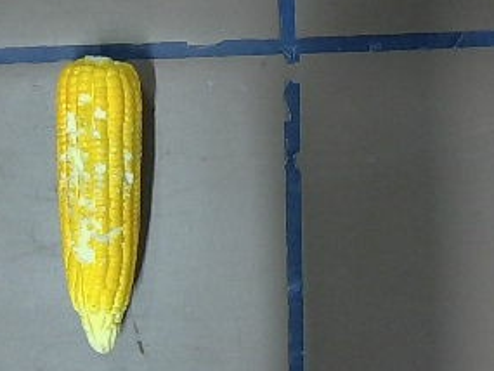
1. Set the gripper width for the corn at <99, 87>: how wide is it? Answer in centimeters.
roughly 4.6 cm
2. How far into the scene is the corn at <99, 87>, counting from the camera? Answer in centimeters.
roughly 45.1 cm
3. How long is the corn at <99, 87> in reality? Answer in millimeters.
roughly 183 mm
